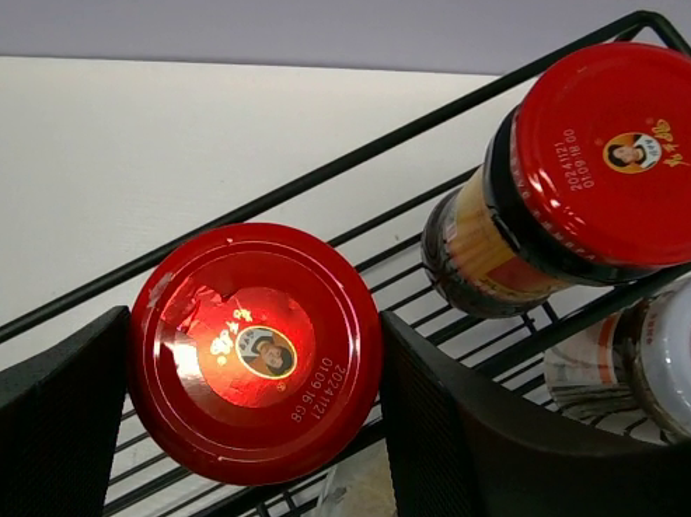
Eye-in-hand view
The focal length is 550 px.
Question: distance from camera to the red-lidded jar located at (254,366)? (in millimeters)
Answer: 128 mm

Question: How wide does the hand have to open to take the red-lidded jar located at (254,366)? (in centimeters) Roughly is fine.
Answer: 6 cm

